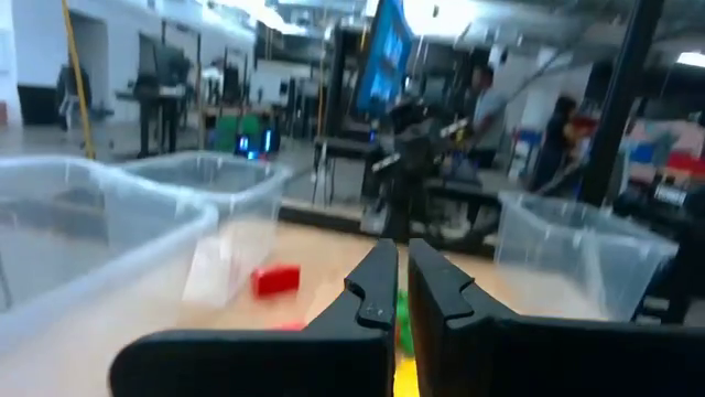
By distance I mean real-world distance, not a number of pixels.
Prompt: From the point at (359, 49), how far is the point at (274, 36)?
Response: 380 cm.

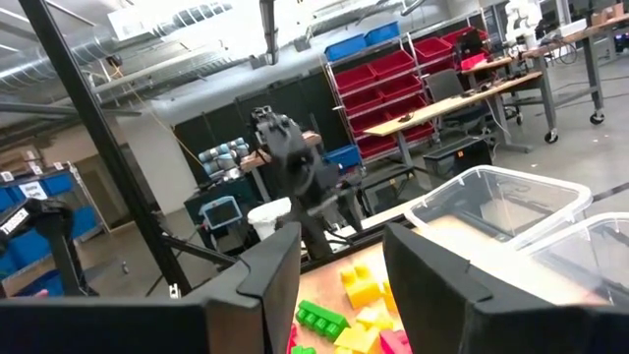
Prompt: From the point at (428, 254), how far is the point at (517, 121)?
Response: 510 cm.

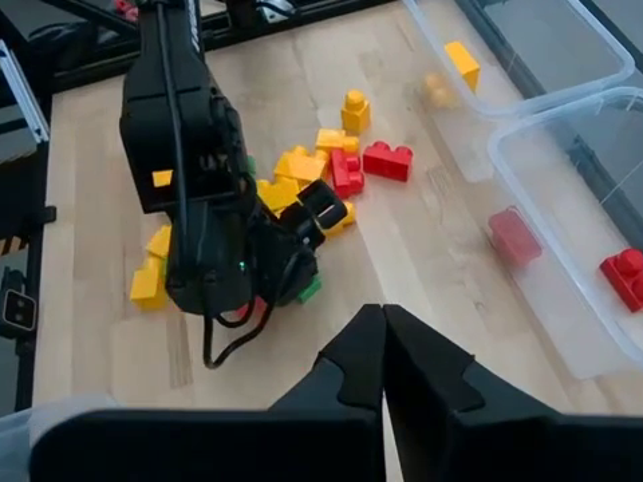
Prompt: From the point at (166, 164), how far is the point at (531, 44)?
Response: 55 cm.

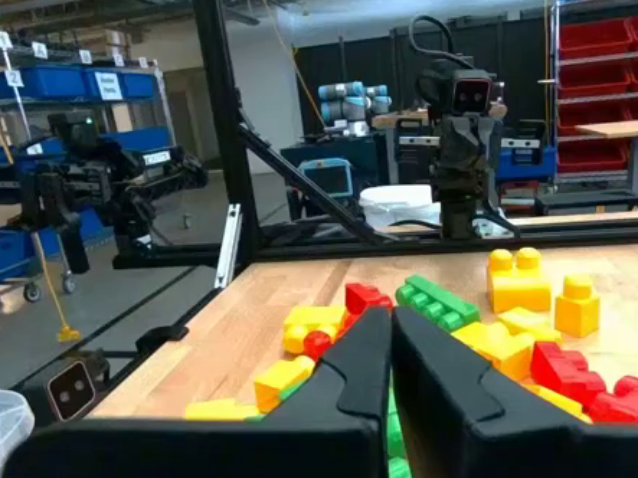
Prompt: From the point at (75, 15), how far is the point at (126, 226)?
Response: 523 cm.

